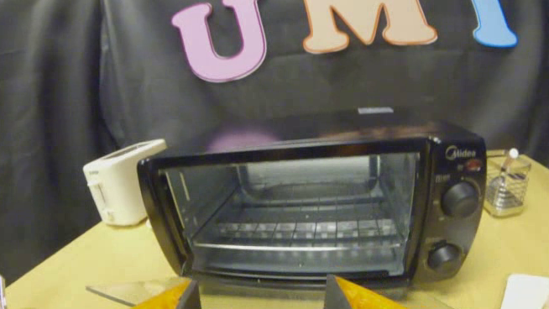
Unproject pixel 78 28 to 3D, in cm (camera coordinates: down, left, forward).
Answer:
(-56.6, 71.9, 72.7)

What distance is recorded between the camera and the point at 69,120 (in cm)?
75.4

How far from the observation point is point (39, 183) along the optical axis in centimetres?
64.4

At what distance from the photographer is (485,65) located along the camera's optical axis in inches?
21.05

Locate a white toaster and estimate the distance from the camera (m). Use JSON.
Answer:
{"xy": [121, 181], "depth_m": 0.521}

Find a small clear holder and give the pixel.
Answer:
(508, 183)

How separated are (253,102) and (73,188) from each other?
702mm

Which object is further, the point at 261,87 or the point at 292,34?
the point at 261,87

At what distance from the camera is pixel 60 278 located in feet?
1.077

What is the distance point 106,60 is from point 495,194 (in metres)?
1.209

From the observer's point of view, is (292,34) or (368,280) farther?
(292,34)

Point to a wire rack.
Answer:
[301,232]

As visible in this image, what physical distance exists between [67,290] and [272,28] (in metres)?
0.801

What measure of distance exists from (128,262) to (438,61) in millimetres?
851

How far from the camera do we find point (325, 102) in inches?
27.59

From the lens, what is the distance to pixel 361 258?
0.291 meters

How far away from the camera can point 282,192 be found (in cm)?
47.4

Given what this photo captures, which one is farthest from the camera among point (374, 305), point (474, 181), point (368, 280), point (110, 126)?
point (110, 126)

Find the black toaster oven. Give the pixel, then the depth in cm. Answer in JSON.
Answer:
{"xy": [323, 196], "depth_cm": 45.1}

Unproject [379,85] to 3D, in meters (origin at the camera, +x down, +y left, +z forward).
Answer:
(-0.206, -0.265, 0.646)

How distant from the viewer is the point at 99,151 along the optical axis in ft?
2.876
